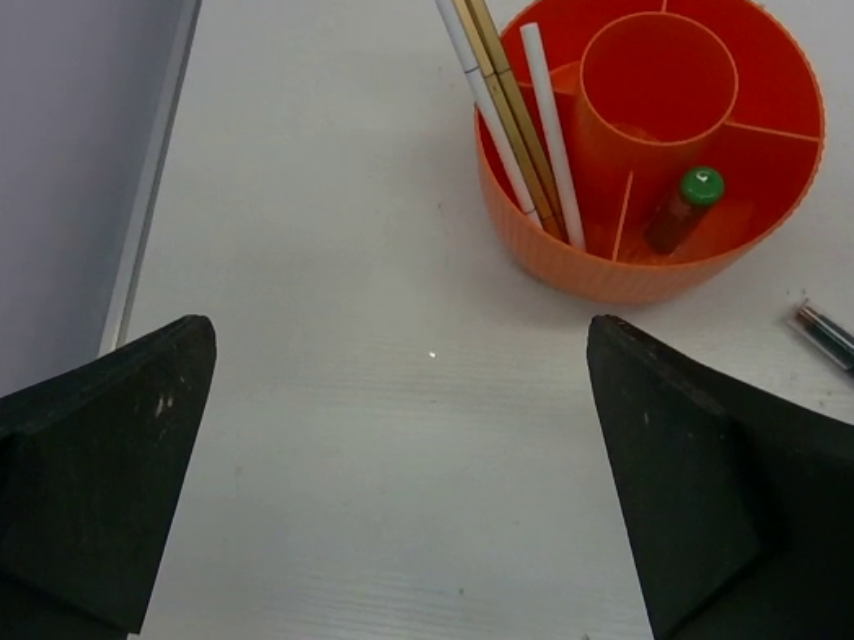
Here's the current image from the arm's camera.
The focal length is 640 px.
the orange divided tub at x=598, y=274 distance from fingertips - 14.0 cm.
the green-capped tube at x=683, y=209 left-right offset from the jaws - Right: 11.6 cm.
the green-capped tube at x=683, y=209 depth along approach from the jaw tips - 10.4 cm.
